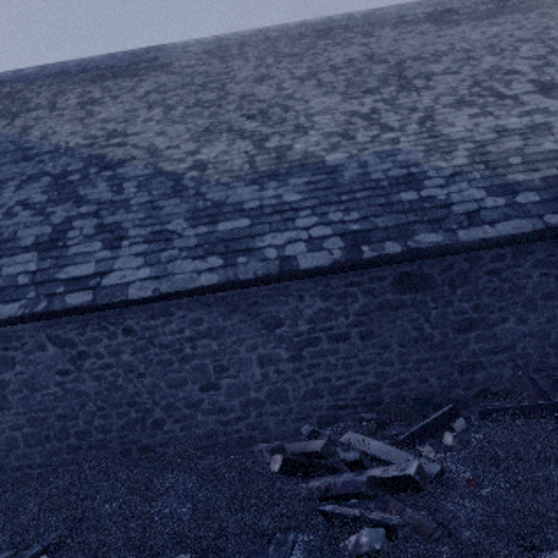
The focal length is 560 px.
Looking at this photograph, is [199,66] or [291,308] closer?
[291,308]

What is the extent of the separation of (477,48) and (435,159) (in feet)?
15.5

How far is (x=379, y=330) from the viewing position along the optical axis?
349 inches

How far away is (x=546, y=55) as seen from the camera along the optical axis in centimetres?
1280

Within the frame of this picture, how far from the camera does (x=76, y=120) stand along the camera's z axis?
12.5 metres

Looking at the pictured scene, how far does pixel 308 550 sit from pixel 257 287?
13.9 ft

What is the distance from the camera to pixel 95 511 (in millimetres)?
7067

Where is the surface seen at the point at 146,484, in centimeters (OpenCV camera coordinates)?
(-182, 282, 745)

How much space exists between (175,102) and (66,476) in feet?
27.2

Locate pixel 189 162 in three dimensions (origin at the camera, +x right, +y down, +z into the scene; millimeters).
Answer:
(-1771, -2220, 10895)

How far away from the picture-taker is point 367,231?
9.09m

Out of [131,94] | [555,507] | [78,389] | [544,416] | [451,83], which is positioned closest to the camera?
[555,507]

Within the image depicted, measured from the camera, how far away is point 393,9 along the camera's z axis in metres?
15.2

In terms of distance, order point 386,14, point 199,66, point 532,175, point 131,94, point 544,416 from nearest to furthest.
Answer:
point 544,416
point 532,175
point 131,94
point 199,66
point 386,14

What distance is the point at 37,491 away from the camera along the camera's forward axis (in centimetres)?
733

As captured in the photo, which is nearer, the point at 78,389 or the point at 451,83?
the point at 78,389

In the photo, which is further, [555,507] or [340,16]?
[340,16]

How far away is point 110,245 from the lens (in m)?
9.38

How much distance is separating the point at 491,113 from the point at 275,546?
8.99 m

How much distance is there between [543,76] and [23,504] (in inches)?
482

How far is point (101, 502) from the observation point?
7.30 metres

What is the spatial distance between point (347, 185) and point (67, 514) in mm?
6746

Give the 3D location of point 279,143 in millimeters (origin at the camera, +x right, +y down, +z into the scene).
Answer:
(-45, -2601, 11083)
